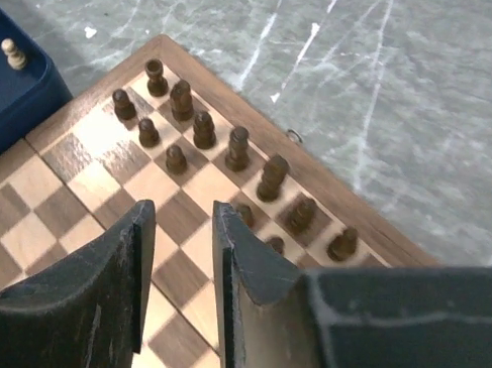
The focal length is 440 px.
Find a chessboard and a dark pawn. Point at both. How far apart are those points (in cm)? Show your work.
Chessboard: pixel (51, 195), depth ≈ 31.7 cm
Dark pawn: pixel (158, 84), depth ≈ 33.6 cm
Difference across the image ≈ 11.3 cm
Depth difference = 33.6 − 31.7 = 1.9 cm
Distance = √(difference across the image² + depth difference²) = √(11.3² + 1.9²) = 11.5 cm
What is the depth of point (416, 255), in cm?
29.2
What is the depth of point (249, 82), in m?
0.379
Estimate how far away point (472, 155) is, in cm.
34.6
